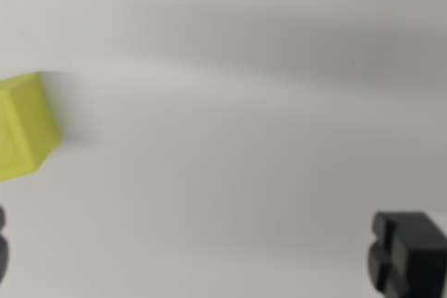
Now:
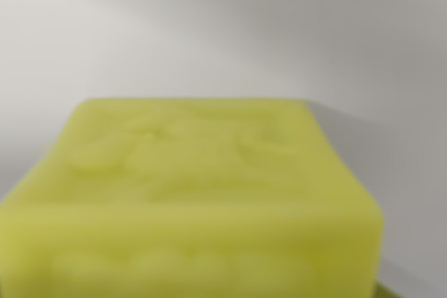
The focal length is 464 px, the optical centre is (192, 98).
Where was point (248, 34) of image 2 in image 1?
[6, 53]
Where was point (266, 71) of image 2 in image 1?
[16, 63]
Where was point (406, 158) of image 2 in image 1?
[76, 82]
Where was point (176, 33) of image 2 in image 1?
out of view
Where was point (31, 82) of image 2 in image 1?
out of view
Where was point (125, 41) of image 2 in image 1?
out of view
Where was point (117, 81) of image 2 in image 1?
out of view
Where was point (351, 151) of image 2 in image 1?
[56, 84]
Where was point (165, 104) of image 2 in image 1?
out of view
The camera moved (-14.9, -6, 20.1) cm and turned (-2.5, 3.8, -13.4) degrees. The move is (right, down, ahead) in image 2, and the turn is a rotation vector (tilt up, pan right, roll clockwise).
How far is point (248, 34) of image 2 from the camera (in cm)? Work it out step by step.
In image 1: (6, 53)
Lens distortion: small
Without the rotation = (6, 53) rotated by (2.5, -3.8, 13.4) degrees = (-13, -16)
Disparity in x = -13 - 248 = -261 px
Pixels from centre = -13 - 192 = -205 px
Depth = (focal length × move right - pixels from centre × move ahead) / disparity = (464 × (-14.9) - (-205) × 20.1) / (-261) = (-6913.6 - (-4120.5)) / (-261) = -2793.1 / (-261) = 10.7 cm
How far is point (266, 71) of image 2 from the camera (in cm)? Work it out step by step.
In image 1: (16, 63)
Lens distortion: small
Without the rotation = (16, 63) rotated by (2.5, -3.8, 13.4) degrees = (-5, -3)
Disparity in x = -5 - 266 = -271 px
Pixels from centre = -5 - 192 = -197 px
Depth = (focal length × move right - pixels from centre × move ahead) / disparity = (464 × (-14.9) - (-197) × 20.1) / (-271) = (-6913.6 - (-3959.7)) / (-271) = -2953.9 / (-271) = 10.9 cm
